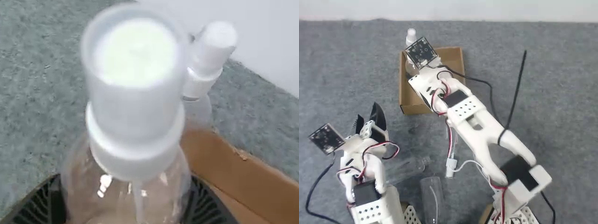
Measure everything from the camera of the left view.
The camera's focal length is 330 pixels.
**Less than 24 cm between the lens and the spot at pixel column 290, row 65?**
no

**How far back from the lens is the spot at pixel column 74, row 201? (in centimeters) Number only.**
11.2

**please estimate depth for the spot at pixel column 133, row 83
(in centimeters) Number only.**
6.5

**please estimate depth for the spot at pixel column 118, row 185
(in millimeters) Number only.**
104

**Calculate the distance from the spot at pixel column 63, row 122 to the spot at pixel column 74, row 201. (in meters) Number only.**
0.184

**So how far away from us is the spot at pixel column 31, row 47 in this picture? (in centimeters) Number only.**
33.6

